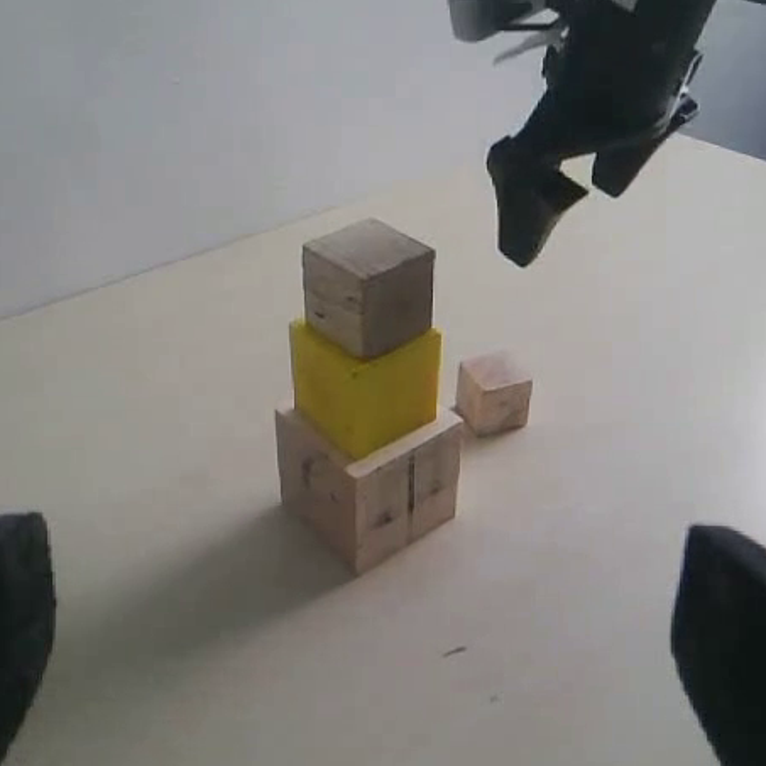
How far do I need to slide sideways to line up with the small wood cube located at [366, 273], in centimetres? Answer: left by 0.1 cm
Is the robot's tool lined up with the yellow cube located at [362, 403], allowing 5 cm of error? (yes/no) Answer: no
How much does the wrist need to advance for the fingertips to be even with the yellow cube located at [362, 403], in centimetres? Answer: 29.5 cm
Robot, how far forward along the tool axis is the small wood cube located at [366, 273] from your fingertips, in centimetres? Answer: 29.1 cm
